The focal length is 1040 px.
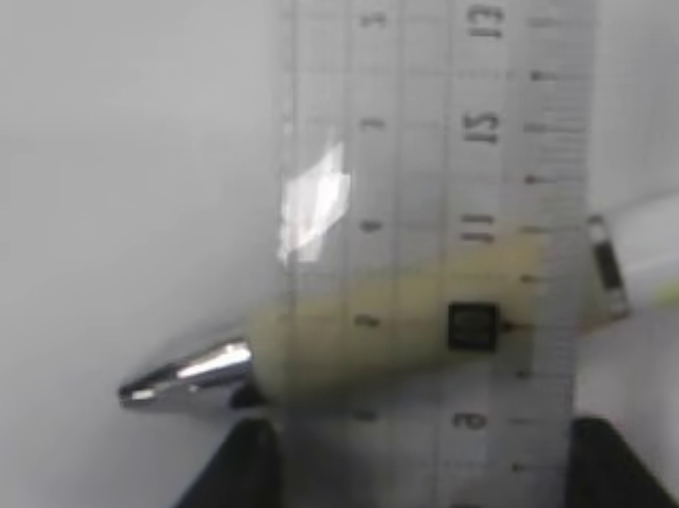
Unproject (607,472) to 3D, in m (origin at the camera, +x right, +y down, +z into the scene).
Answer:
(0.026, 0.021, 0.100)

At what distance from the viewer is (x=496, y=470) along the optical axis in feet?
0.336

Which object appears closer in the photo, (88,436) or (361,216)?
(361,216)

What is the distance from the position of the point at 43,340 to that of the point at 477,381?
0.169ft

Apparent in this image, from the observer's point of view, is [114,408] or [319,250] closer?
[319,250]

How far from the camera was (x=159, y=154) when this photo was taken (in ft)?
0.381

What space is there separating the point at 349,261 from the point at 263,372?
0.015m

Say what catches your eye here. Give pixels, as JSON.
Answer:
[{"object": "clear ruler", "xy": [434, 80]}]

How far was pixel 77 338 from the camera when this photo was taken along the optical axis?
12.2cm

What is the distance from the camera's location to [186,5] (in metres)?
0.112

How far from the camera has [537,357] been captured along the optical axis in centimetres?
9.9

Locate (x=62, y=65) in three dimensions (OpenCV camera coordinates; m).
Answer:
(-0.029, -0.020, 0.115)

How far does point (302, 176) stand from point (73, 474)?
50 millimetres

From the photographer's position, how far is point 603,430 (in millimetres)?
110

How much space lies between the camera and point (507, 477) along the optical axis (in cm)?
10.2

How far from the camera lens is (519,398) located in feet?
0.330
